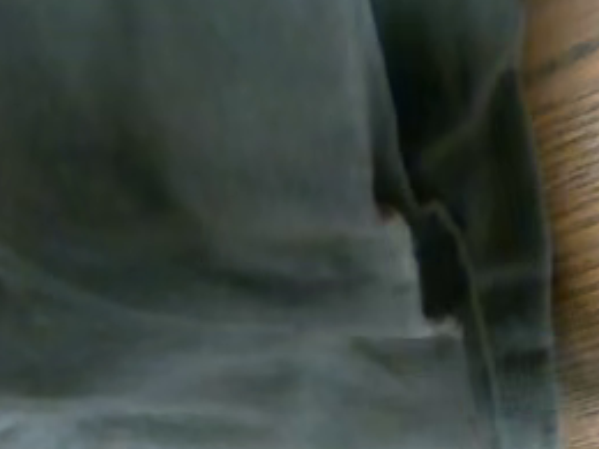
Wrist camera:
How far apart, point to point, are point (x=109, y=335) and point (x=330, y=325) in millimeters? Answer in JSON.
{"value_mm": 34}

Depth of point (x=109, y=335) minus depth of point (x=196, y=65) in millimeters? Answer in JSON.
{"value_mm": 22}

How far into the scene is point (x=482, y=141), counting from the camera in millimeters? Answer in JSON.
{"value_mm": 93}

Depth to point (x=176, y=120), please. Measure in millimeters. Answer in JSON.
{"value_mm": 97}

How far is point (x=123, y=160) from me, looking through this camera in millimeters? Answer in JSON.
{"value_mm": 101}

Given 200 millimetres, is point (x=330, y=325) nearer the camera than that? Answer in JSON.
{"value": true}

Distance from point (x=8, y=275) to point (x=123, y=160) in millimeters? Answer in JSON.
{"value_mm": 29}

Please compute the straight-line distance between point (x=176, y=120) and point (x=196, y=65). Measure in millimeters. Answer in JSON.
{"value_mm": 8}

